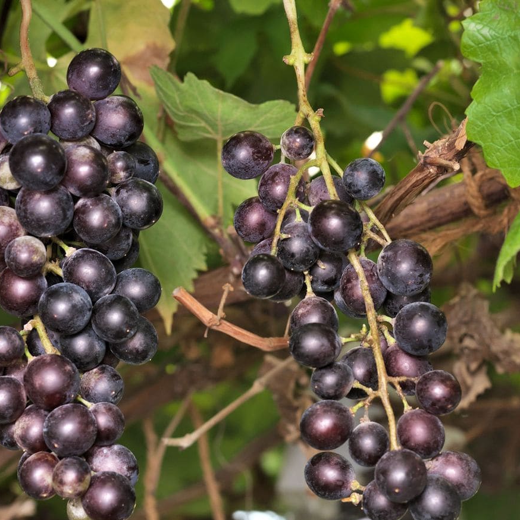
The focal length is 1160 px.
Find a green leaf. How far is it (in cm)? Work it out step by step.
Pixel: (217, 110)
Edge pixels: (157, 94), (288, 125)
Size in the image = sqrt((288 - 157)**2 + (125 - 94)**2) = 135 px
Real size ~ 5.6 cm
Depth = focal length * real size / size in the image = 1160 * 5.6 / 135 = 48.1 cm
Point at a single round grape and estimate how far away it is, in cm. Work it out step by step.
Pixel: (44, 210)
Edge pixels: (16, 209), (72, 213)
Size in the image = sqrt((72 - 16)**2 + (213 - 209)**2) = 56 px
Real size ~ 1.8 cm
Depth = focal length * real size / size in the image = 1160 * 1.8 / 56 = 37.3 cm
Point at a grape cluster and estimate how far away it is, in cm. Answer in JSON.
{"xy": [60, 281], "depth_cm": 38.4}
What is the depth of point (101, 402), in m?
0.38
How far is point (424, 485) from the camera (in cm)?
34.8
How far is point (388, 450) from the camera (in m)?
0.36
